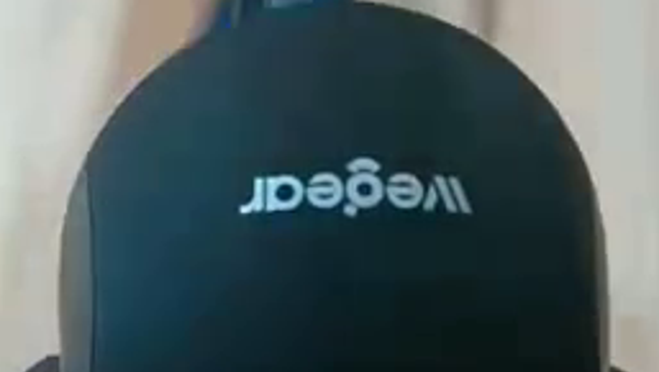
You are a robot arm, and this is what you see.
est. distance point 447,188 to point 39,216 (cm) = 16.7
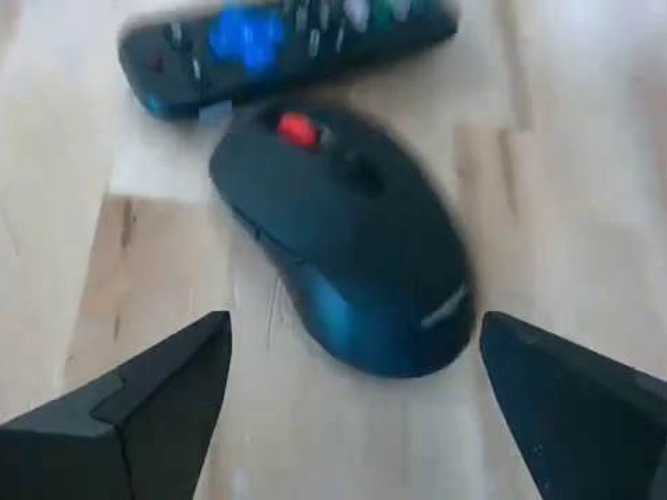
est. distance point 184,181 to point 645,32 (cm) = 27.1
